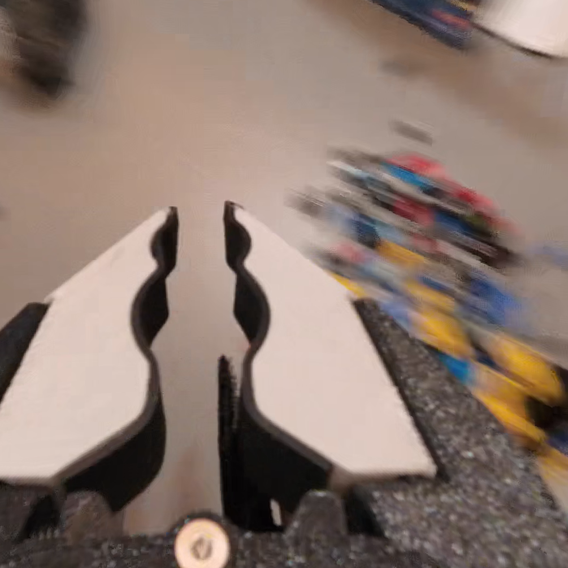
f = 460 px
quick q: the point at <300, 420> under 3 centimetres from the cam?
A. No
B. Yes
A. No
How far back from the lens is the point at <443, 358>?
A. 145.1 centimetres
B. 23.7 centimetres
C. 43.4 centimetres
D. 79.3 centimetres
B. 23.7 centimetres
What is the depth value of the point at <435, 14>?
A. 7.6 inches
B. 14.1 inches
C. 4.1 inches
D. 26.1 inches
B. 14.1 inches
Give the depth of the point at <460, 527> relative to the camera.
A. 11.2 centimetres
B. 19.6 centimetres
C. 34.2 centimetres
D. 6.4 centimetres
D. 6.4 centimetres
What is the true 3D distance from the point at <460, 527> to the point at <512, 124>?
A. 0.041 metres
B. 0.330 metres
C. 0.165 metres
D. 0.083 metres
B. 0.330 metres
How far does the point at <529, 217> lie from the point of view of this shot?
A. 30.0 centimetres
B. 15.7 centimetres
A. 30.0 centimetres
